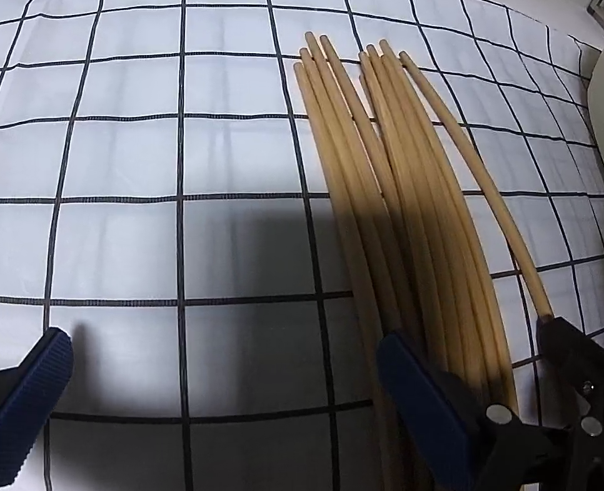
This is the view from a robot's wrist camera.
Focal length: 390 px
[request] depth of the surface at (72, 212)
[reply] 0.120 m.
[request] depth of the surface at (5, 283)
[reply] 0.103 m.
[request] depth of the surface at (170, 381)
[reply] 0.110 m.
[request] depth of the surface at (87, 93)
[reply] 0.138 m.
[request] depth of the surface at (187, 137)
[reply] 0.142 m.
